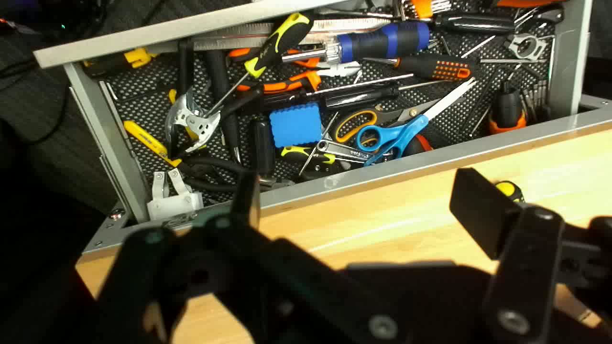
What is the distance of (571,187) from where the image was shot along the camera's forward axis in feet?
1.53

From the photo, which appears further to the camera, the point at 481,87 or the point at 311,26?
the point at 481,87

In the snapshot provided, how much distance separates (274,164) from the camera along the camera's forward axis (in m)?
0.49

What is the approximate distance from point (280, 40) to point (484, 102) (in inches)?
13.04

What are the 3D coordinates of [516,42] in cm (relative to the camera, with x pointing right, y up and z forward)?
(29.5, 18.6, 49.6)

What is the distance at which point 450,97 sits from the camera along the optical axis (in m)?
0.51

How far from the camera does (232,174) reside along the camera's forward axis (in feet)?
1.63

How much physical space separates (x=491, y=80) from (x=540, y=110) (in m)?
0.10

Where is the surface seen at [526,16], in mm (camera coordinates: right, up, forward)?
(301, 217, 483)

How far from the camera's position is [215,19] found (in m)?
0.39

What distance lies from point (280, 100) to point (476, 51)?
0.29m

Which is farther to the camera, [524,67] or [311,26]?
[524,67]

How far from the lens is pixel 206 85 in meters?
0.45

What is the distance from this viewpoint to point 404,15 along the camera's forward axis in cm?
44.4

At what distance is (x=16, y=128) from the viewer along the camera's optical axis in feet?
3.56

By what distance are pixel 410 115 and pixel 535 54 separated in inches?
7.79

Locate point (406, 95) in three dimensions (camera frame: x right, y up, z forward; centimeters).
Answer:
(14.2, 11.3, 50.7)

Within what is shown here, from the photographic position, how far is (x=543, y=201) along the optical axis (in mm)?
466

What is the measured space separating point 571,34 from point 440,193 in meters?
0.30

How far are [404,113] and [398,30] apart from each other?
12.4 centimetres
